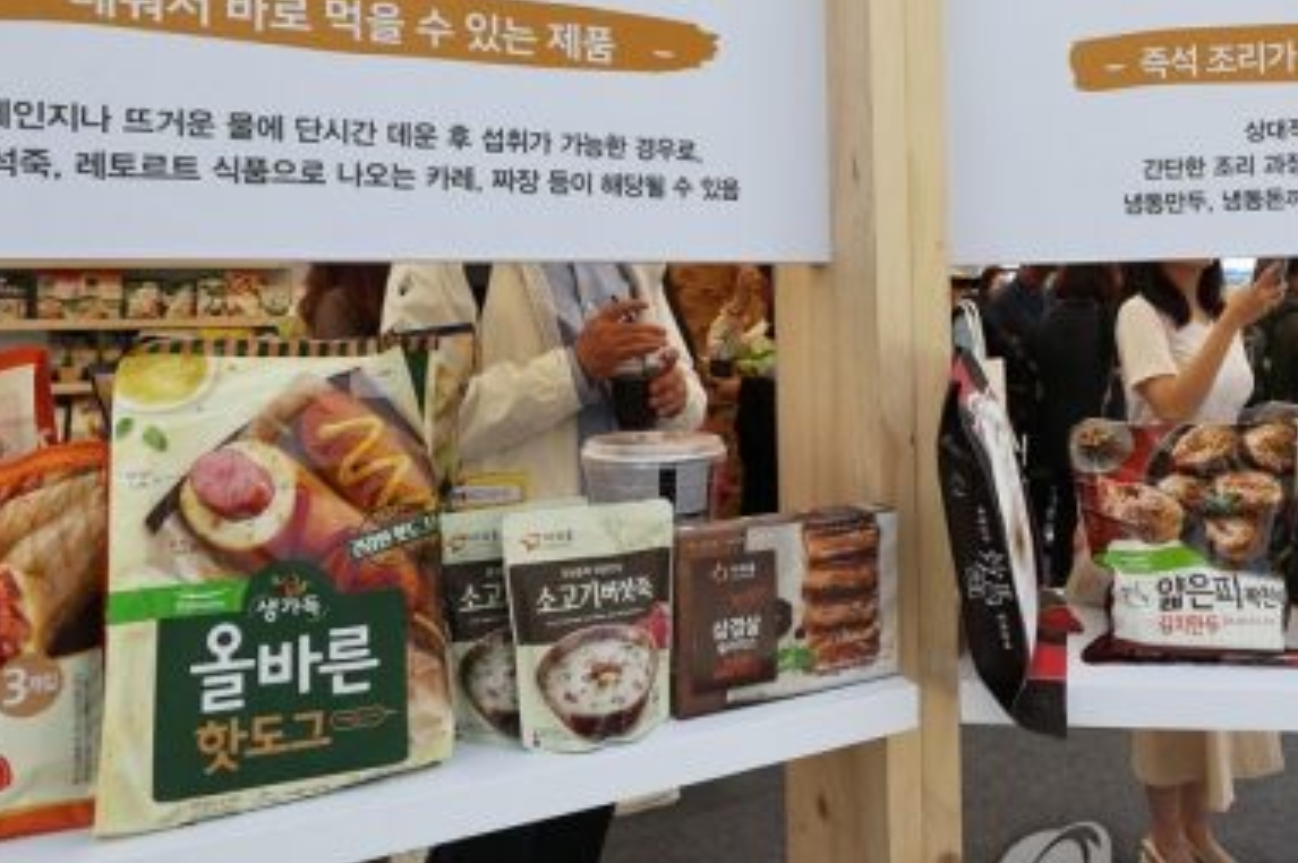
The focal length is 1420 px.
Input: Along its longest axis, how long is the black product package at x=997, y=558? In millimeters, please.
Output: around 250 millimeters
